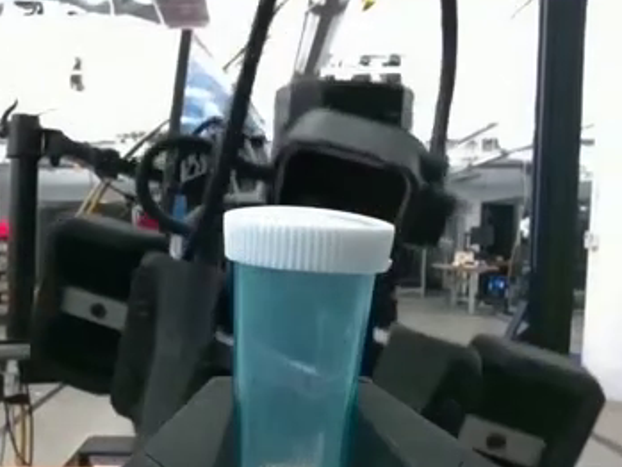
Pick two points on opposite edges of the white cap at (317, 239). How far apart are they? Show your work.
Physical size ≈ 2.5 cm
Opposite edges: (225, 233), (390, 245)
Size in the image = √((390 - 225)² + (245 - 233)²) = 165 px
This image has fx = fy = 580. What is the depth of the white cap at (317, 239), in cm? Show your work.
Distance = focal length × physical size / size in the image = 580 × 2.5 / 165 = 8.8 cm
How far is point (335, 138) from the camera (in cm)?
18.8
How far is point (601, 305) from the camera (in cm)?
375.4
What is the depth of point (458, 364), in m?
0.171
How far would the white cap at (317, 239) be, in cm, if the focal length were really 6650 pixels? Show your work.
Distance = focal length × physical size / size in the image = 6650 × 2.5 / 165 = 100.8 cm
